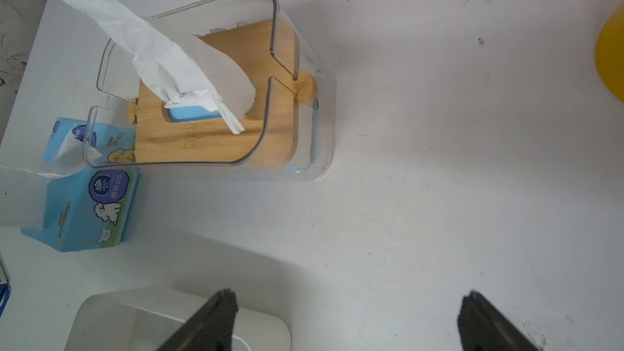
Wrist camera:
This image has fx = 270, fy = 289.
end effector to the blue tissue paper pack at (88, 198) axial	7.3 inches
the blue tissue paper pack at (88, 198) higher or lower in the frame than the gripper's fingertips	higher
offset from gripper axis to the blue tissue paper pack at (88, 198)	left 11.2 inches, then down 3.6 inches
